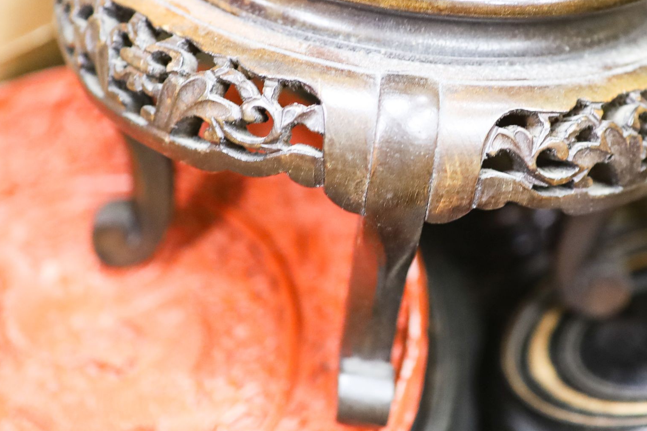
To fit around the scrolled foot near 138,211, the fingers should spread 0.017 meters.
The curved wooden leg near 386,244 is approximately 0.012 meters in width.
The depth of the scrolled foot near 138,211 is 0.313 meters.
